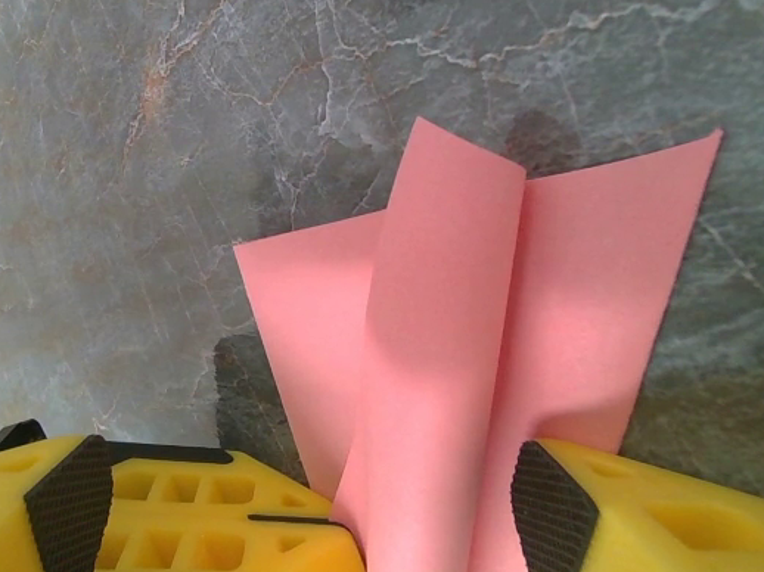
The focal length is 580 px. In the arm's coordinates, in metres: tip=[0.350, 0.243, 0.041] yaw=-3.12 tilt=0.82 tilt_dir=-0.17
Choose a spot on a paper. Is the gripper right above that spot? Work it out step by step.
Paper: at (379, 308)
Going straight down, the gripper lands at: (360, 432)
Offset right in the image ~ 0.005 m
Offset up in the image ~ 0.026 m
Image right, in the arm's axes = (cos(yaw), sin(yaw)) = (cos(-3.12), sin(-3.12)) = (-1.000, -0.022)
Image up, in the arm's axes = (-sin(yaw), cos(yaw)) = (0.022, -1.000)
Move = offset right * image right + offset up * image up = 0.005 * (-1.000, -0.022) + 0.026 * (0.022, -1.000) = (-0.004, -0.026) m
Target = tip + move = (0.350, 0.243) + (-0.004, -0.026) = (0.346, 0.217) m
Length of the move = sqrt((-0.004)**2 + (-0.026)**2) = 0.026 m
Lined up (within 0.02 m)? 0.026 >= 0.02, so no
